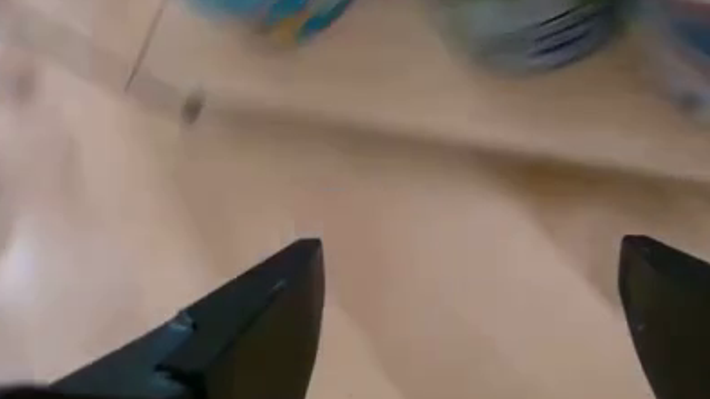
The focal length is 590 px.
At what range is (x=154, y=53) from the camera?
32.7cm

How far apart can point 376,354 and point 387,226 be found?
0.059 m

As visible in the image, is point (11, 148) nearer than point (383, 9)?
No

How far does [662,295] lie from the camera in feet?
0.287

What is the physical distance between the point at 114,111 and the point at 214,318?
359 mm

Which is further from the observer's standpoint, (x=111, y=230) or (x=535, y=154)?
(x=111, y=230)

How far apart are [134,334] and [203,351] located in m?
0.296

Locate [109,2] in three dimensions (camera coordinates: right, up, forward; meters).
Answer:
(-0.178, 0.144, 0.435)

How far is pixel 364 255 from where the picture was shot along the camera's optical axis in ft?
0.943

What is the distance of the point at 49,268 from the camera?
38.6 cm

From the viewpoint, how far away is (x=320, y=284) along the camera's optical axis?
0.352 ft

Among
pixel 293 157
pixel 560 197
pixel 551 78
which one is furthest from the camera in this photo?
pixel 293 157

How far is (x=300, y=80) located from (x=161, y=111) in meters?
0.141

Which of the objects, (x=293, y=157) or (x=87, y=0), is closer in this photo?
(x=293, y=157)

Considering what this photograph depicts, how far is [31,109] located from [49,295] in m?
0.147

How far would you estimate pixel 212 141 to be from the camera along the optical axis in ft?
1.156

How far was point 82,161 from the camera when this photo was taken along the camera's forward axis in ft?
1.312

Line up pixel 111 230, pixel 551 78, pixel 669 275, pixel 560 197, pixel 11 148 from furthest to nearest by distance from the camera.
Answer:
pixel 11 148, pixel 111 230, pixel 560 197, pixel 551 78, pixel 669 275

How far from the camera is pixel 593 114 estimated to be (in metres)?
0.212

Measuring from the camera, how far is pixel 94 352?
349 mm

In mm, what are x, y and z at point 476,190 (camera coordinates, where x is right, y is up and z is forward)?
(56, 4, 270)

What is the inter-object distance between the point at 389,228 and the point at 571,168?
0.293ft

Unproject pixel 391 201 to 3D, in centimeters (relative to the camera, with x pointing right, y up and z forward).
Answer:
(1.8, -0.1, 28.8)
